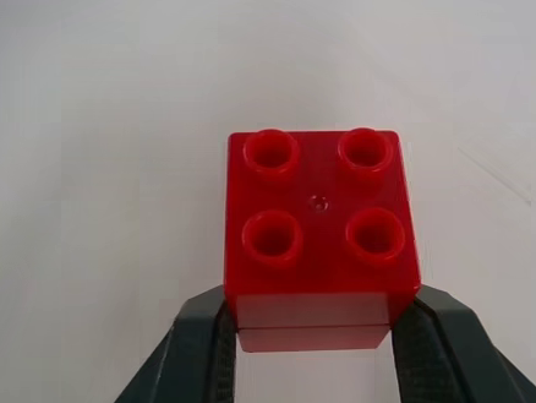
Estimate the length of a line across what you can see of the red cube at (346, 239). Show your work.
Real span ≈ 3.2 cm
Edge pixels: (226, 241), (414, 238)
Span in the image = sqrt((414 - 226)^2 + (241 - 238)^2) = 188 px
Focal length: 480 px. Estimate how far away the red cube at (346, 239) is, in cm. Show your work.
Distance = focal length * real span / span in the image = 480 * 3.2 / 188 = 8.2 cm
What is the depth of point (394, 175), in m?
0.087
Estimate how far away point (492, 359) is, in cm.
6.6
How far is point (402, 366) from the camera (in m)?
0.088
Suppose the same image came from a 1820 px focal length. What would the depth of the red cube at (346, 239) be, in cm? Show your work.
Distance = focal length * real span / span in the image = 1820 * 3.2 / 188 = 31.0 cm
